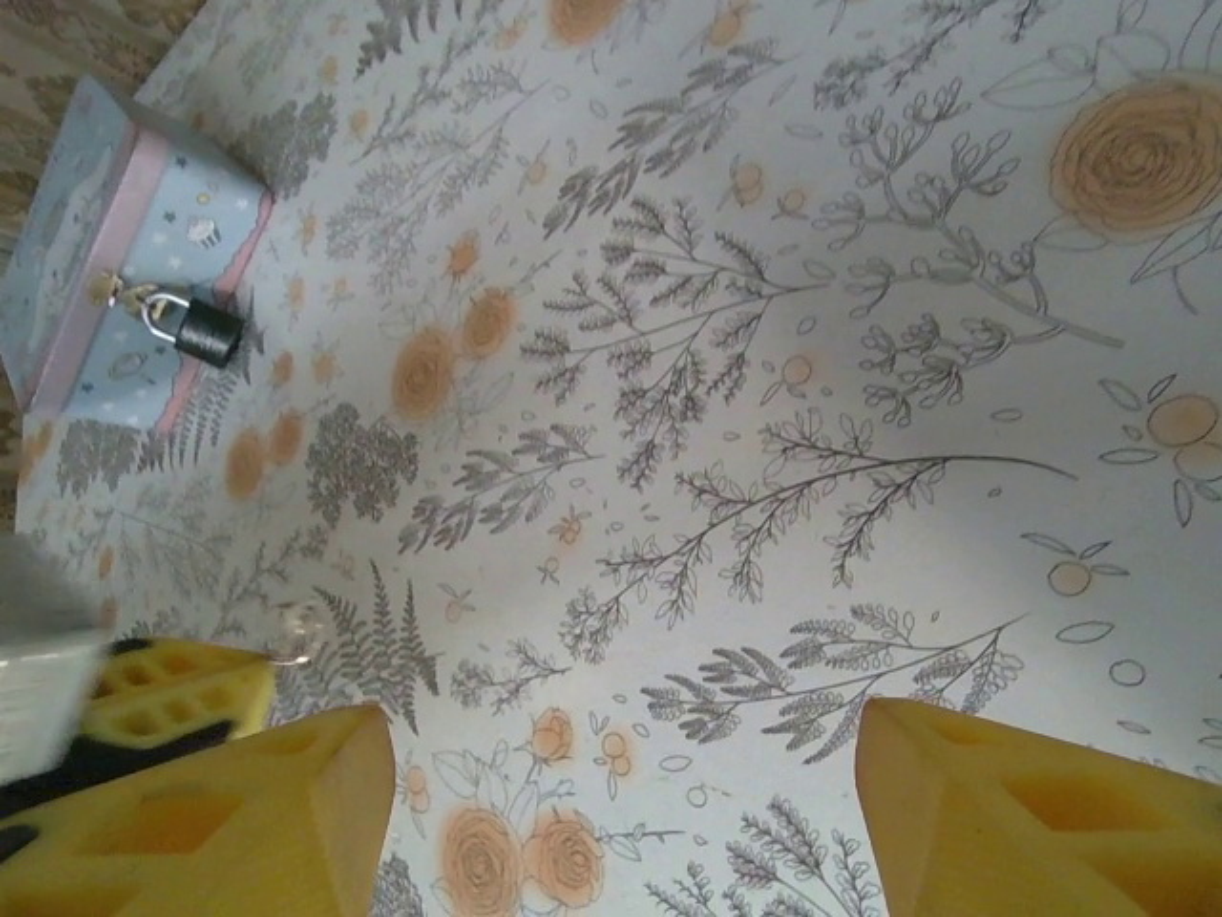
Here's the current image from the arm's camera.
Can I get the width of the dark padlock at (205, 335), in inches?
It's about 1.2 in across.

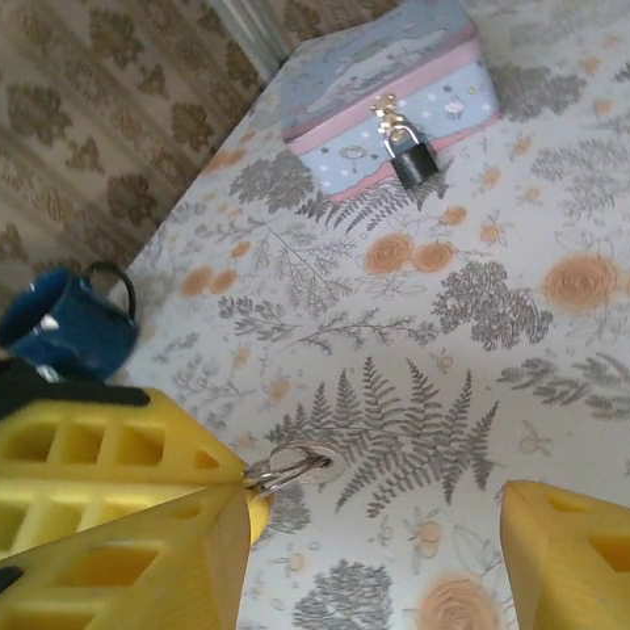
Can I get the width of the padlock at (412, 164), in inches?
It's about 1.2 in across.

